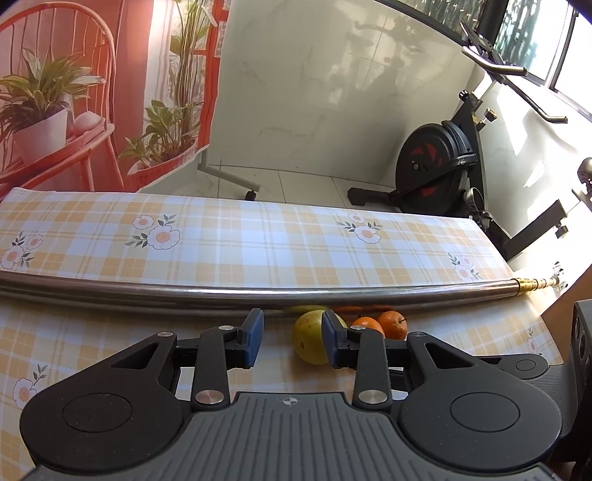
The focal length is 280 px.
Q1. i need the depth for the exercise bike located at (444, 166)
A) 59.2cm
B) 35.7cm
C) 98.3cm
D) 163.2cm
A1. C)

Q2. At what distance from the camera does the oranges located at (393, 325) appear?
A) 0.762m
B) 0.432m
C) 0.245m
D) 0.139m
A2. C)

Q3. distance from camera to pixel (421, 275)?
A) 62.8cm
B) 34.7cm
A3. B)

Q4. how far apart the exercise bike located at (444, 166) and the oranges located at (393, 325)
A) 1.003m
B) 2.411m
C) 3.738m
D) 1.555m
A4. A)

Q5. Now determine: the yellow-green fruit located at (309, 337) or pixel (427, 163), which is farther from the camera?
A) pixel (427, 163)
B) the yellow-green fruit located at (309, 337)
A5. A)

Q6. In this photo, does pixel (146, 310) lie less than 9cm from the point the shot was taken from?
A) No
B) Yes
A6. A)

